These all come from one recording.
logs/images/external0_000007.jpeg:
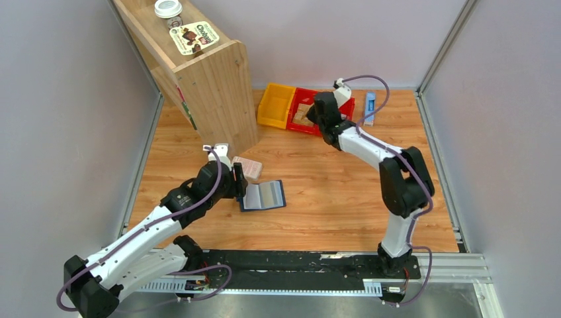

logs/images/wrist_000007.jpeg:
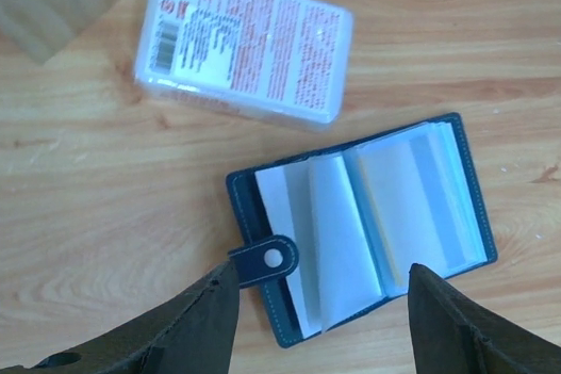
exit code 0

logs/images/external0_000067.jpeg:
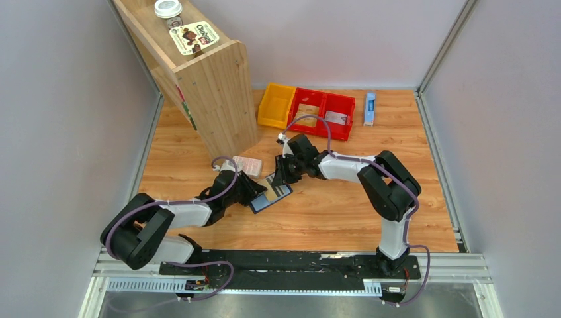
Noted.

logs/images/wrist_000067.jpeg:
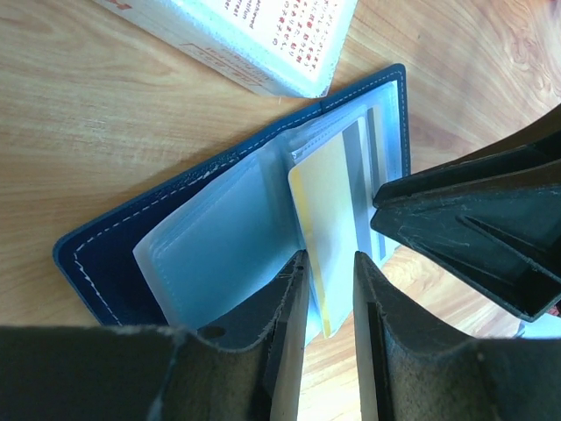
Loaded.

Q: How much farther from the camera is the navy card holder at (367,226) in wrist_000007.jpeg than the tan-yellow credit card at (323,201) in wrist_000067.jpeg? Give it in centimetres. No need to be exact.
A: 13 cm
